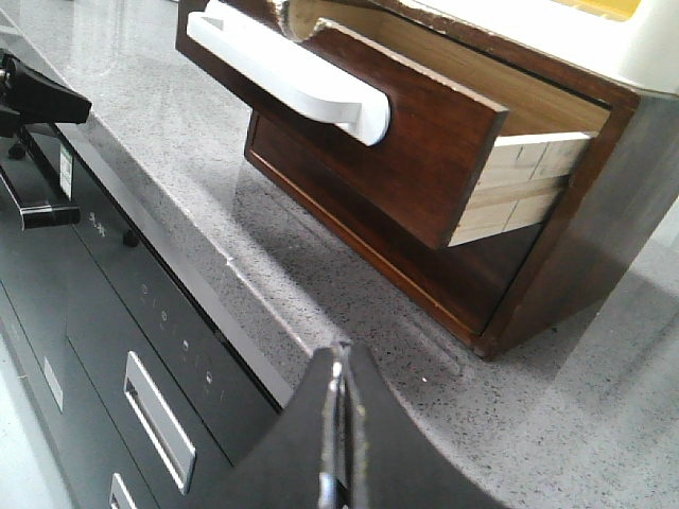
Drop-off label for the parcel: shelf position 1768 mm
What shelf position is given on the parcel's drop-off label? 1768 mm
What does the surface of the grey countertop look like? It is finely speckled with dark and light flecks.
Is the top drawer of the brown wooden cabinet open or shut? Open.
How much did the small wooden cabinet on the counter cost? Can't tell from the photo.
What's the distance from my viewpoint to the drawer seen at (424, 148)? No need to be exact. 27 cm
